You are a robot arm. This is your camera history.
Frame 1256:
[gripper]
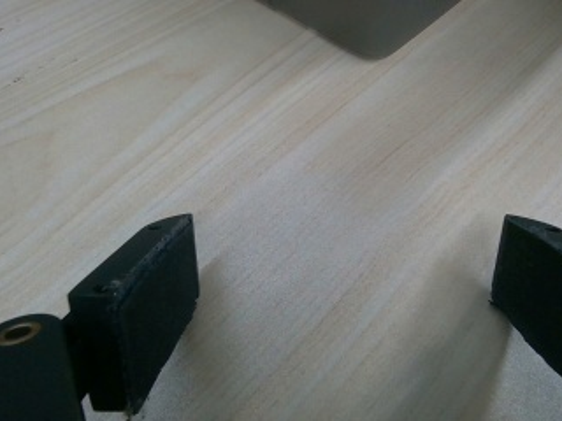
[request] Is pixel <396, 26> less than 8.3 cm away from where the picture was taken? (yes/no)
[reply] No
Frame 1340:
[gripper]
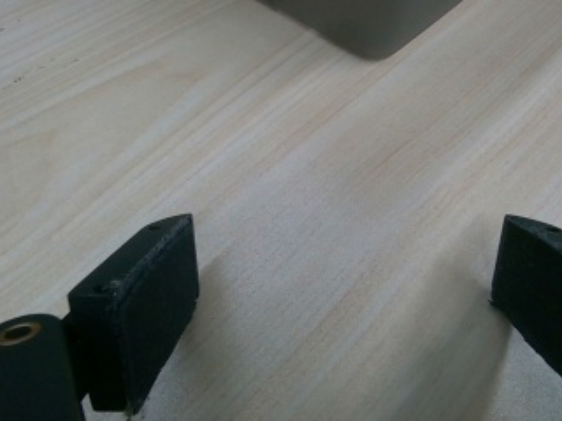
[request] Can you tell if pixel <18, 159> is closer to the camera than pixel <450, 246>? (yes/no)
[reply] No
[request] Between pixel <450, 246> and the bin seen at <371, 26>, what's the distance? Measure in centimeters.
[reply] 8.0
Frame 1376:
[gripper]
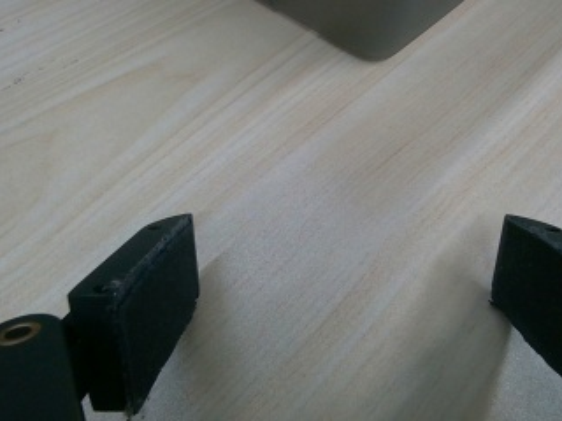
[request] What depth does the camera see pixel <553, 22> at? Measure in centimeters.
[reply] 14.8
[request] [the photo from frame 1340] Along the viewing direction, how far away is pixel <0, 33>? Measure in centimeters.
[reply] 16.2
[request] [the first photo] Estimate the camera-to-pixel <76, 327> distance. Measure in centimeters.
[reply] 6.3
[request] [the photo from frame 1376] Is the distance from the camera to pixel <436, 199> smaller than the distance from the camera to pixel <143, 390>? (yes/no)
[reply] No
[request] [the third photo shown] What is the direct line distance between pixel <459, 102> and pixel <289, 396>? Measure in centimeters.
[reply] 11.1
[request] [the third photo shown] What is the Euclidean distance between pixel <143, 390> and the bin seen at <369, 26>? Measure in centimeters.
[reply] 12.6
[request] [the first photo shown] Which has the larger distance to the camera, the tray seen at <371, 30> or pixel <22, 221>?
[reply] tray seen at <371, 30>
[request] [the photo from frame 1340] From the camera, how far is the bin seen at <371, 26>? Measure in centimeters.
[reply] 13.0
